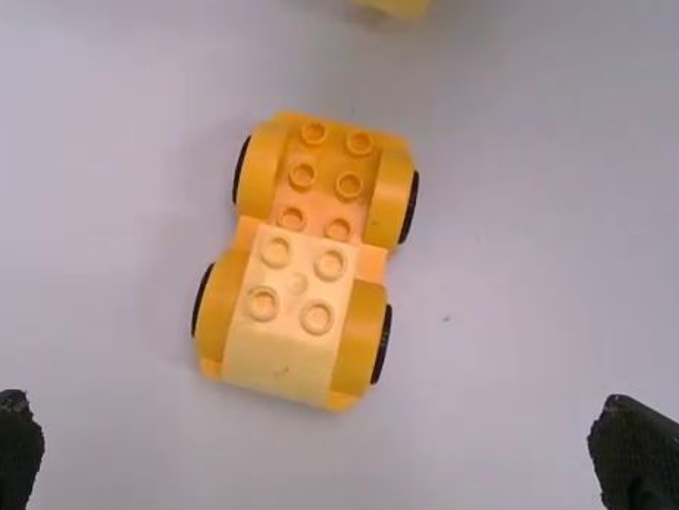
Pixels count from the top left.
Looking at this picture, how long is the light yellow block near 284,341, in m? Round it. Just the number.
0.05

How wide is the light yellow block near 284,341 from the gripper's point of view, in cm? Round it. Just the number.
3

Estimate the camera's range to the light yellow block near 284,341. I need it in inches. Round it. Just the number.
6

